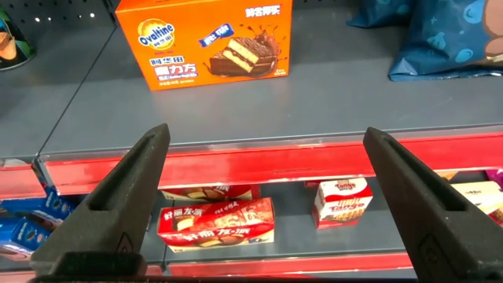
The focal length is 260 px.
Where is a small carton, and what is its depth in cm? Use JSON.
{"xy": [215, 193], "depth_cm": 62.8}
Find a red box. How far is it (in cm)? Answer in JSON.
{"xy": [231, 223], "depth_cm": 52.5}
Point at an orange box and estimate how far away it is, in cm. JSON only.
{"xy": [203, 42], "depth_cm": 28.1}
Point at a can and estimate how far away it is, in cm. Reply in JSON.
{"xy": [16, 49], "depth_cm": 38.4}
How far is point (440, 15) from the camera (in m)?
0.277
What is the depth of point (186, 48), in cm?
28.5
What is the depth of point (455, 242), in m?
0.068
